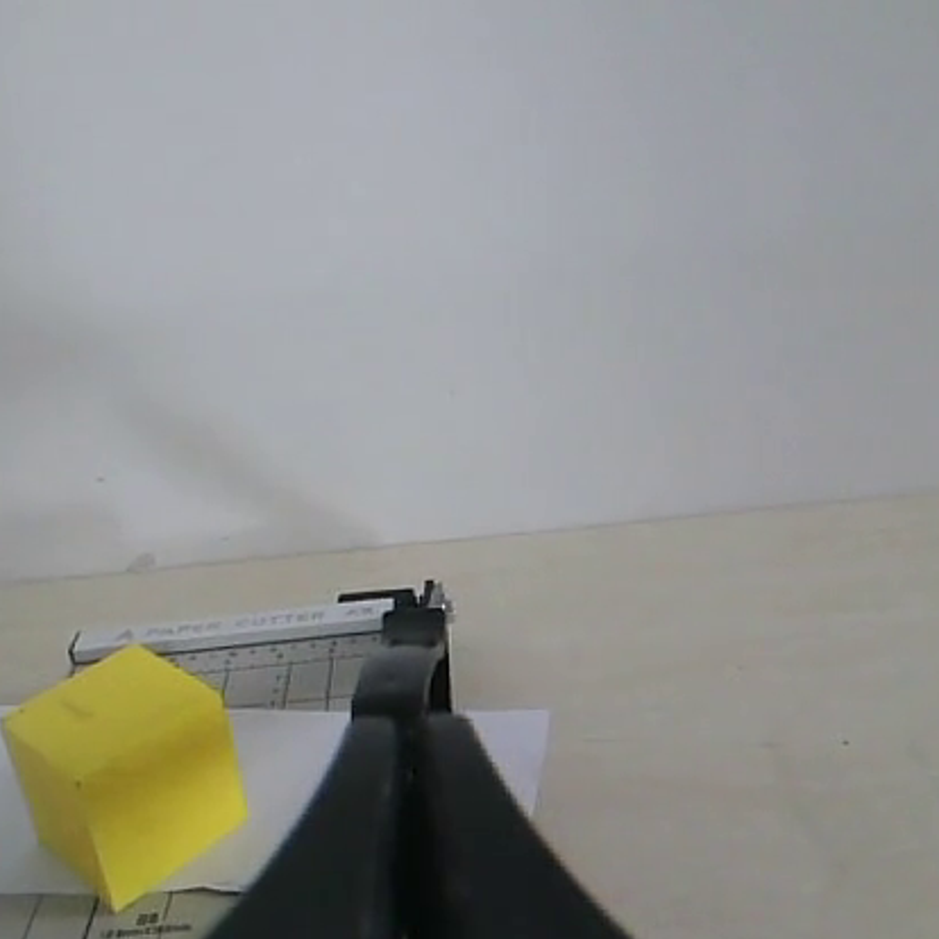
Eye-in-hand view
- the yellow cube distance from viewpoint: 403 mm
- the yellow cube breadth: 90 mm
